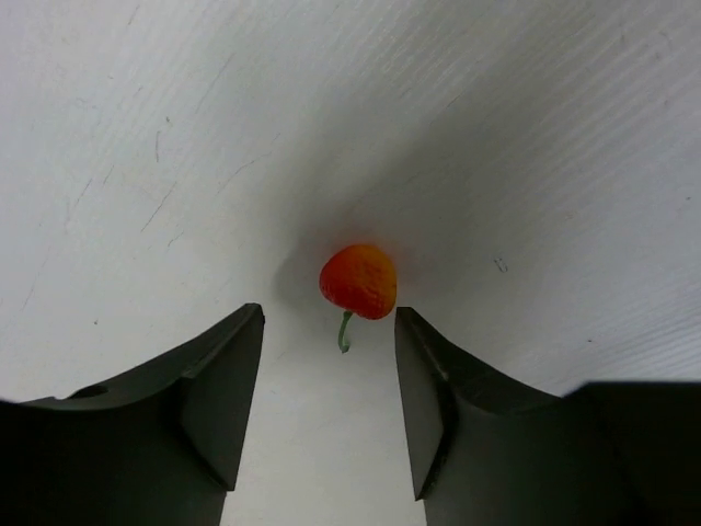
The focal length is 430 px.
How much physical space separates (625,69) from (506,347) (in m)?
0.100

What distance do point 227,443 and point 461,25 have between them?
0.115m

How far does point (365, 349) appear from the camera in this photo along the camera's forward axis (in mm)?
176

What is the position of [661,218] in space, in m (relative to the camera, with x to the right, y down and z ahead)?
(0.093, -0.014, 0.124)

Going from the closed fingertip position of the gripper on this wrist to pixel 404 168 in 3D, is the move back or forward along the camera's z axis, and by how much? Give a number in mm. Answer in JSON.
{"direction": "back", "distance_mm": 25}

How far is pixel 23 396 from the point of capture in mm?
240

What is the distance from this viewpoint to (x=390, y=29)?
10.3cm

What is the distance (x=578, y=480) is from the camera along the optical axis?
3.7 cm

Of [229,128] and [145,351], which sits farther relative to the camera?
[145,351]

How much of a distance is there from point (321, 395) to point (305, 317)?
0.165 feet

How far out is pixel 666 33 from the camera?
0.316 ft

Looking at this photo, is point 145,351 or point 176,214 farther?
point 145,351

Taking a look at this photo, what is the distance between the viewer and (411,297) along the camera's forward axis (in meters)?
0.155

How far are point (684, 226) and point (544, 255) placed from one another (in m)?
0.038

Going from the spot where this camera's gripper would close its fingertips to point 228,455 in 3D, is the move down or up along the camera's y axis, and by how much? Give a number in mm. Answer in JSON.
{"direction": "down", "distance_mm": 30}

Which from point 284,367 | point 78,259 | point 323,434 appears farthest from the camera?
point 323,434

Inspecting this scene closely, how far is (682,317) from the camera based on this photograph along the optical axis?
144 millimetres

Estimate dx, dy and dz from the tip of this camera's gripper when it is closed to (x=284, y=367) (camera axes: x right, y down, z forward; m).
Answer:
(-0.020, 0.028, 0.041)

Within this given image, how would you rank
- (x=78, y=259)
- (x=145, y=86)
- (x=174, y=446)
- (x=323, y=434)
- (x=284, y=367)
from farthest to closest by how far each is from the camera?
(x=323, y=434), (x=284, y=367), (x=78, y=259), (x=145, y=86), (x=174, y=446)

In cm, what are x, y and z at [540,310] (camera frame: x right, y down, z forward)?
(7.0, 1.5, 15.1)

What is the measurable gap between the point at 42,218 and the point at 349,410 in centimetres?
15.0

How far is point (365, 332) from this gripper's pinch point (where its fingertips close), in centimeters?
2.6

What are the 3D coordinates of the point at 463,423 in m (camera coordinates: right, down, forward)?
(0.017, 0.022, 0.061)

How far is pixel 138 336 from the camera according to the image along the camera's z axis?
0.628 feet

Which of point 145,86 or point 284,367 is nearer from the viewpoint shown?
point 145,86

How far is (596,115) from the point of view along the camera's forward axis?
0.357 feet

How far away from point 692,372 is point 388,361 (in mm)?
114
